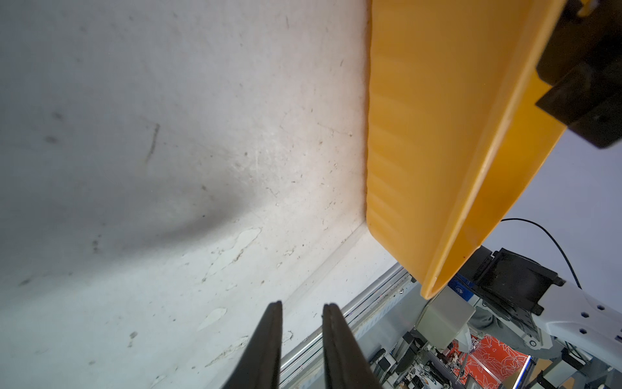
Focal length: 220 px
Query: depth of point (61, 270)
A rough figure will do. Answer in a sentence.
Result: The distance between the lens and point (61, 270) is 3 in.
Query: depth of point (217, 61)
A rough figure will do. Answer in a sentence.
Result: The distance between the lens and point (217, 61) is 3 in.
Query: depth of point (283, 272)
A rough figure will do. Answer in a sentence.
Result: The distance between the lens and point (283, 272) is 6 in.
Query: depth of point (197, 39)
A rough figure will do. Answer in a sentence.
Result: The distance between the lens and point (197, 39) is 3 in.
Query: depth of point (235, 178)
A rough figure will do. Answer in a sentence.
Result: The distance between the lens and point (235, 178) is 4 in.
